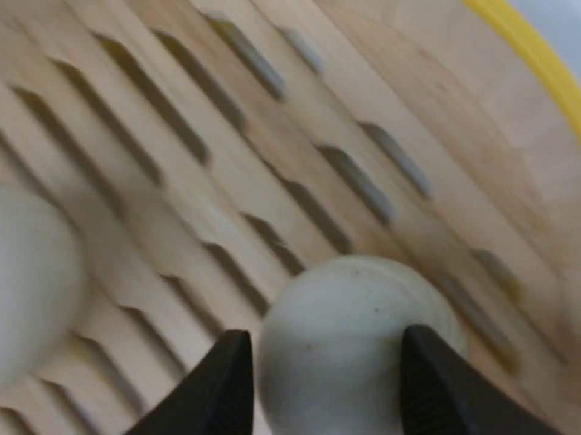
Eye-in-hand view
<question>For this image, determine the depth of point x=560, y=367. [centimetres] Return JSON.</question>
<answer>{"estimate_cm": 14.1}</answer>
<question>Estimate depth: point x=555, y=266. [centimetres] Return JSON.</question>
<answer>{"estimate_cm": 14.5}</answer>
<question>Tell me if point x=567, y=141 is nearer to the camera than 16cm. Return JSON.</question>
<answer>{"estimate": true}</answer>
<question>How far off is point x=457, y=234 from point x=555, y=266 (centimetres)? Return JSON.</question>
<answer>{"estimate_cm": 2.7}</answer>
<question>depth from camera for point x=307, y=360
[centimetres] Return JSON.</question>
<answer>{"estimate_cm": 11.4}</answer>
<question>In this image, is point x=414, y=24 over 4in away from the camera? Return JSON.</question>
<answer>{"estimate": true}</answer>
